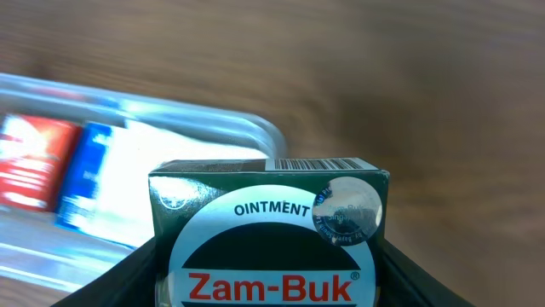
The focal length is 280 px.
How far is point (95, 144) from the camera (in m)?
0.258
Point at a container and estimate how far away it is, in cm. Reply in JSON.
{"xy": [55, 258], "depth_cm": 27.3}
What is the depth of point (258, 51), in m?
0.305
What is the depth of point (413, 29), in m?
0.299
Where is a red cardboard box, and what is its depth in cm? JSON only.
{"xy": [38, 139], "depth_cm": 25.8}
